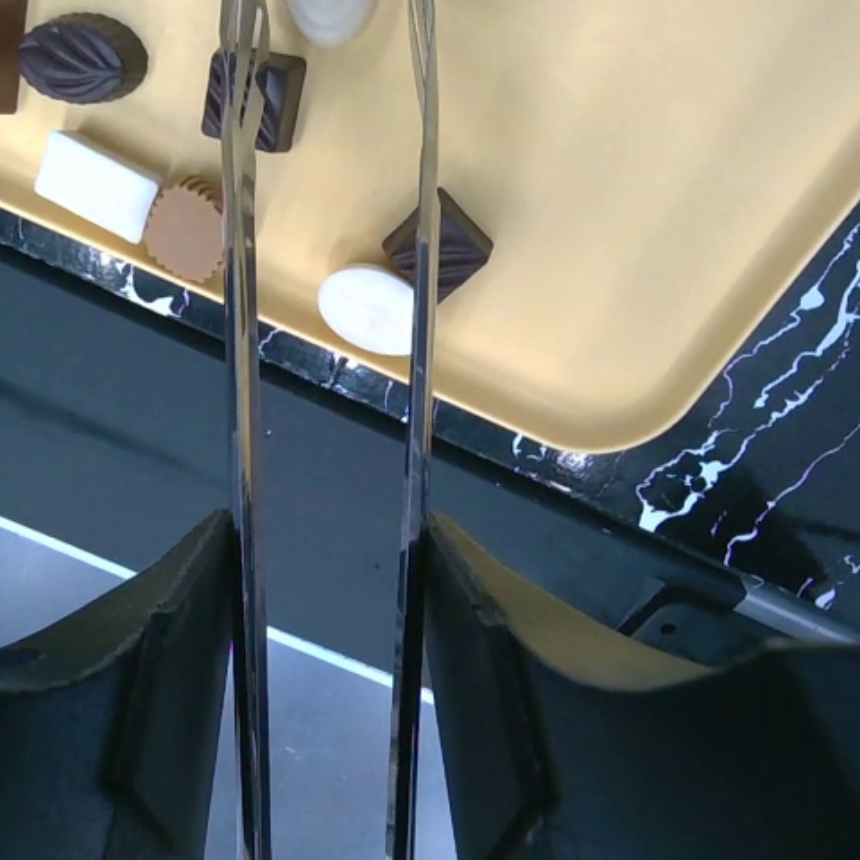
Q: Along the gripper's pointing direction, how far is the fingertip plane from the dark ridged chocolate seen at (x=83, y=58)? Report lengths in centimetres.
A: approx. 13.2 centimetres
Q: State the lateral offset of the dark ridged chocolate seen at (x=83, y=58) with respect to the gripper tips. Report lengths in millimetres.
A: left 71 millimetres
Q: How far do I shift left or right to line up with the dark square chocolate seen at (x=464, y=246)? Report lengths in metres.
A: right 0.042 metres
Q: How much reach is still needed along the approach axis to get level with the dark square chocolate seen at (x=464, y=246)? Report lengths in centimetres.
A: approx. 10.1 centimetres
